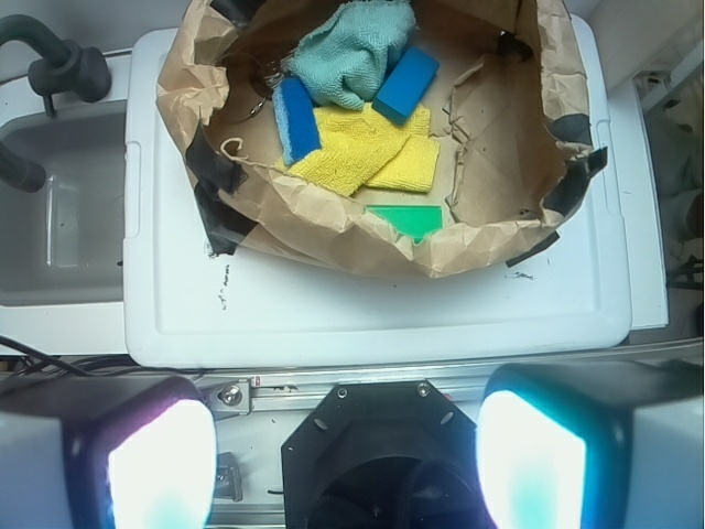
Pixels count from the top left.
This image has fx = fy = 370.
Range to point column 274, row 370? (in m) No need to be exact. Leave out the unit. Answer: 0.28
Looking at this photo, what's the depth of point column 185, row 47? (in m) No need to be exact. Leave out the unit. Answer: 0.20
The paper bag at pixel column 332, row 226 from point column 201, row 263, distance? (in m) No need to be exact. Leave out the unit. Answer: 0.15
